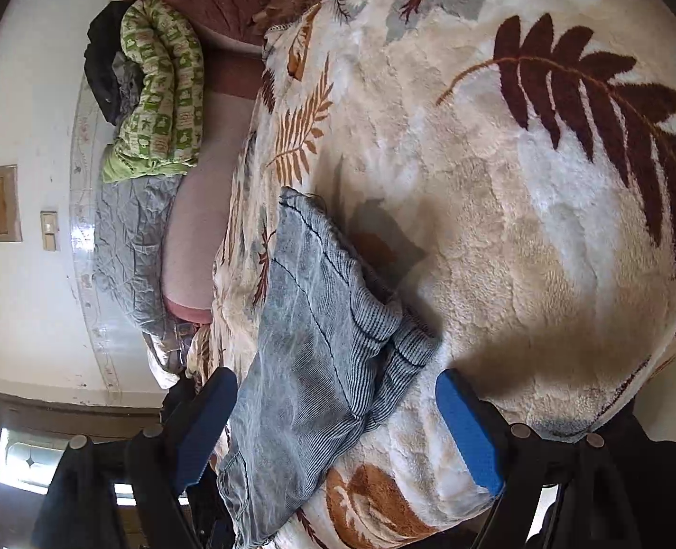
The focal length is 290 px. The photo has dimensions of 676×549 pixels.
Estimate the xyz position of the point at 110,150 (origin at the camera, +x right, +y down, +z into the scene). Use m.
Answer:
(-0.615, -0.350, 0.561)

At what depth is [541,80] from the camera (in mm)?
71

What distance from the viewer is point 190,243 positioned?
28.31 inches

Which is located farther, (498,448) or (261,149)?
(261,149)

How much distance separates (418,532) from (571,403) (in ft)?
0.389

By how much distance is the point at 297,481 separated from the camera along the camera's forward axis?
20.6 centimetres

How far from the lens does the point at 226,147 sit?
0.611 meters

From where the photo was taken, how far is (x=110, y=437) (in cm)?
100.8

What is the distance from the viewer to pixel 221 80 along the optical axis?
528 mm

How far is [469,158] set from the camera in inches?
4.11

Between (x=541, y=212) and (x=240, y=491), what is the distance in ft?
1.743

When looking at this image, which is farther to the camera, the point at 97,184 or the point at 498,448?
the point at 97,184

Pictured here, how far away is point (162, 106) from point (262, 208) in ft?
1.223

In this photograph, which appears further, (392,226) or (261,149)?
(261,149)

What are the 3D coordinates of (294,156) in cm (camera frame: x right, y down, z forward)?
(-4.7, -12.8, 29.5)

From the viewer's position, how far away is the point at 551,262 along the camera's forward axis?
78mm

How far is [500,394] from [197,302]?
0.881 metres

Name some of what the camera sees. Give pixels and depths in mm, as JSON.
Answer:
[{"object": "leaf-print blanket", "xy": [495, 216], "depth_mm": 96}]
